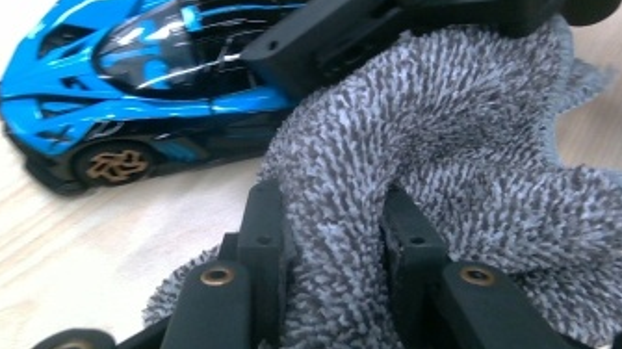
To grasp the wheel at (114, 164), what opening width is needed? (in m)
~0.023 m
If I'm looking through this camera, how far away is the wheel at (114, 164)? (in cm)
~12.0 cm
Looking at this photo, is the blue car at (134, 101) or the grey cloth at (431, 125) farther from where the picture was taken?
the blue car
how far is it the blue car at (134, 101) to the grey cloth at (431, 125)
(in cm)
~8.2 cm
